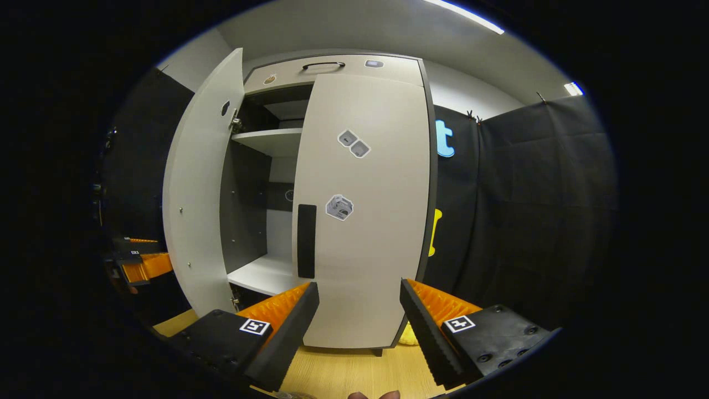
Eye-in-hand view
Hey, which is nearer the camera, the spot at pixel (469, 108) or the spot at pixel (267, 144)?
1. the spot at pixel (267, 144)
2. the spot at pixel (469, 108)
Answer:
1.
How far into the scene is the spot at pixel (419, 116), counting from the camera?
1. 55.5 centimetres
2. 18.9 centimetres
3. 32.4 centimetres
Answer:
3.
What is the depth value of the spot at pixel (256, 147)?
1. 78.2 centimetres
2. 46.9 centimetres
Answer:
2.
Camera-to-spot at pixel (427, 321) range?
1. 13.6 centimetres
2. 7.4 centimetres
3. 24.8 centimetres
4. 45.3 centimetres
Answer:
2.
Which has the larger distance to the camera, the spot at pixel (473, 258) or the spot at pixel (397, 128)?
1. the spot at pixel (397, 128)
2. the spot at pixel (473, 258)
Answer:
2.
